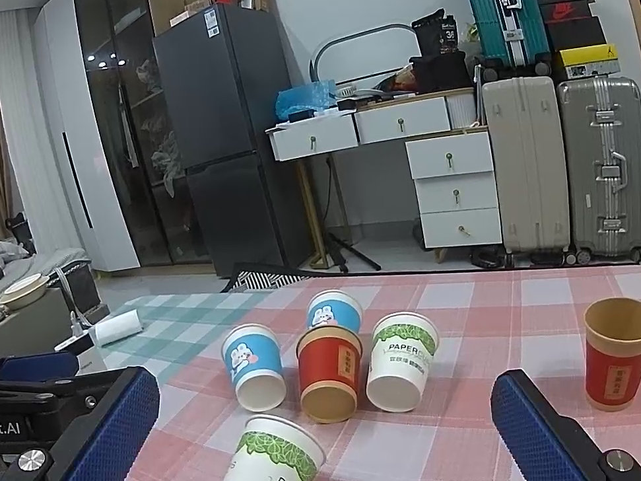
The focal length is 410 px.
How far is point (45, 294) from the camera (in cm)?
99.5
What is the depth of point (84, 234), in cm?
287.7
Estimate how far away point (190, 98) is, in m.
1.925
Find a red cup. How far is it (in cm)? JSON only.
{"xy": [620, 325], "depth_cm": 29.9}
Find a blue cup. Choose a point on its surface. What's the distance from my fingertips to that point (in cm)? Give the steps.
Where the fingertips would meet: pixel (327, 375), depth ≈ 12.9 cm
Blue cup: pixel (249, 349), depth ≈ 44.2 cm
Ahead = object depth - fingertip depth = 44.2 - 12.9 = 31.3 cm
Right of the fingertips ≈ -8.5 cm
Down from the fingertips ≈ 5.9 cm
Distance = √(ahead² + right² + down²) = √(31.3² + (-8.5)² + 5.9²) = 33.0 cm
